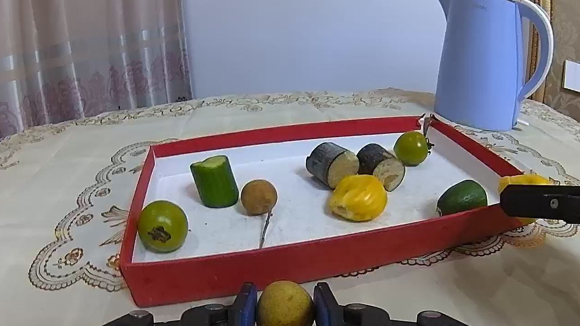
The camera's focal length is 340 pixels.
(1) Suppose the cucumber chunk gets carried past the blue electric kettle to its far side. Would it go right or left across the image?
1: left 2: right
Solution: 2
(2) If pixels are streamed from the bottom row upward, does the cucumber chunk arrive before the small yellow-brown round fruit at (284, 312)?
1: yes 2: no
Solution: 2
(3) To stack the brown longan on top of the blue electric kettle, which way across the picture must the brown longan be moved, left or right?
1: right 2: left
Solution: 1
